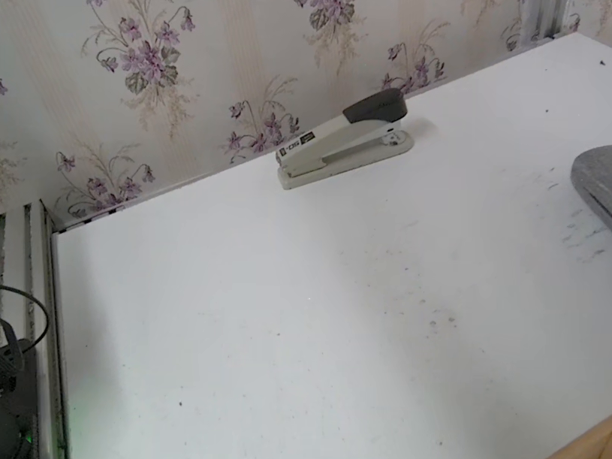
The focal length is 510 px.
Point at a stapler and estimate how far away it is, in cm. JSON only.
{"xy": [344, 149], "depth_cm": 54.3}
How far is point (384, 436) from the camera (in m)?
0.348
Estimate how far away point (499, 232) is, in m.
0.458
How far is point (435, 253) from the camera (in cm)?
45.4
